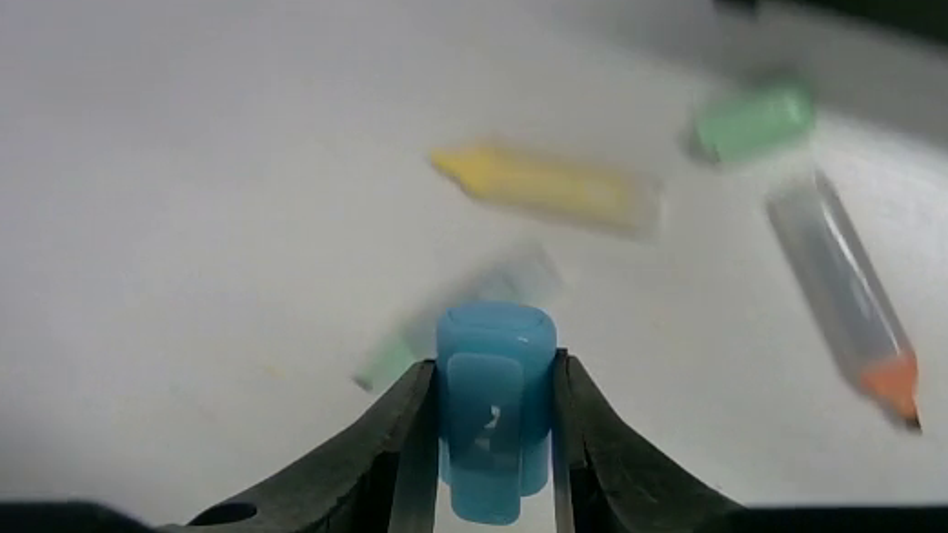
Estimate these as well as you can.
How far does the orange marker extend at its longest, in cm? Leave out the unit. 10.3
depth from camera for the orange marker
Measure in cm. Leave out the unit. 27.0
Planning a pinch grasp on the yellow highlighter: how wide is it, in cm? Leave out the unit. 2.3
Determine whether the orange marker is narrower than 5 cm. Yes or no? yes
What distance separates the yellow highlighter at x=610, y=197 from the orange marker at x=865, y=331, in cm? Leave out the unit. 10.9
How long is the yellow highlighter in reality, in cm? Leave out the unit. 9.9
